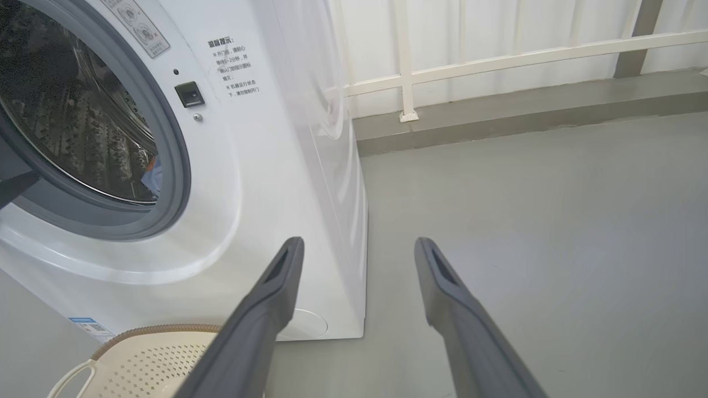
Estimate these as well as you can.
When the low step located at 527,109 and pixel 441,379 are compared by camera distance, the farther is the low step located at 527,109.
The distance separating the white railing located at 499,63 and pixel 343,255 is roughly 0.923 metres.
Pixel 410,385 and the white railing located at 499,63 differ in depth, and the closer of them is pixel 410,385.
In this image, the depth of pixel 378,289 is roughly 0.598 metres.
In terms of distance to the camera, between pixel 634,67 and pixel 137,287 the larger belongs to pixel 634,67.
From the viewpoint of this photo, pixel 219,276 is 0.408 metres away.
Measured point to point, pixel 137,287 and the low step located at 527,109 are 1.188 metres apart.
